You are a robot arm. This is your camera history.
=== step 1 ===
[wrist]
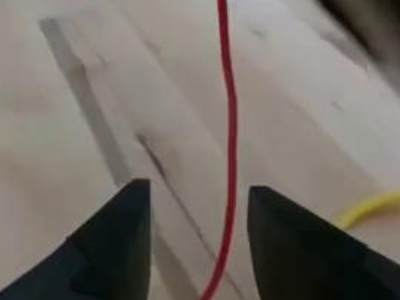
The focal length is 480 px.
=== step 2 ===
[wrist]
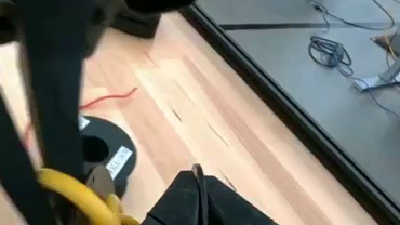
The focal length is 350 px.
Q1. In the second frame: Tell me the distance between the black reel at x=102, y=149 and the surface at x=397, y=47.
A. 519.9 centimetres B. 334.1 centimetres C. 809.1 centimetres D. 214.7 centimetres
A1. B

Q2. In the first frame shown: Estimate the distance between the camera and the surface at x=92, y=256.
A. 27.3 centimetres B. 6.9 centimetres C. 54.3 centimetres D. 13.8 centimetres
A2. B

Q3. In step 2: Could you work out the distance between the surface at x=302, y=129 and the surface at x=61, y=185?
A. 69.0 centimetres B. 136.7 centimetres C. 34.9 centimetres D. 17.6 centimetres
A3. C

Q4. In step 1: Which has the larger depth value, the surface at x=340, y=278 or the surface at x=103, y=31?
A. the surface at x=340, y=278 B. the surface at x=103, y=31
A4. B

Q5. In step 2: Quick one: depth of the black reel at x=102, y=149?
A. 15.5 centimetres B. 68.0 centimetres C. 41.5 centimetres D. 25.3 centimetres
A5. D

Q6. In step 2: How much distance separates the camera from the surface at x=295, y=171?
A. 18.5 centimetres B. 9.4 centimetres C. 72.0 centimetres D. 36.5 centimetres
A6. D

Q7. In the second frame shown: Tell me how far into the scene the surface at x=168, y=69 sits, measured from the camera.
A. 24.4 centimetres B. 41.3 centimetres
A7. B

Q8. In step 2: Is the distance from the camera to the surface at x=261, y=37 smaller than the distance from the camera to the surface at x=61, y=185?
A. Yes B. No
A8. B

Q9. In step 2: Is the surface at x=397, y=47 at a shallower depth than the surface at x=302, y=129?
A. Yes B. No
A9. B

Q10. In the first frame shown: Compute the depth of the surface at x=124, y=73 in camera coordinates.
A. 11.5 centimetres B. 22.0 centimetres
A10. B

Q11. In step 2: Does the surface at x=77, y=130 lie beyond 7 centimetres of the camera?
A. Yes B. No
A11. A

